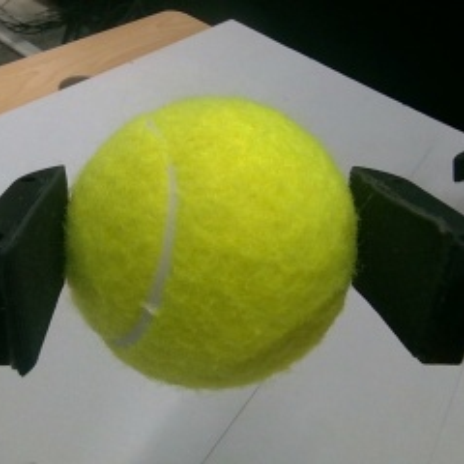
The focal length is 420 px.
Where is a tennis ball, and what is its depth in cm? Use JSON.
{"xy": [211, 217], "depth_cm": 8.0}
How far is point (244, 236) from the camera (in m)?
0.080
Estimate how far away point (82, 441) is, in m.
0.203
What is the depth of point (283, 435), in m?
0.221
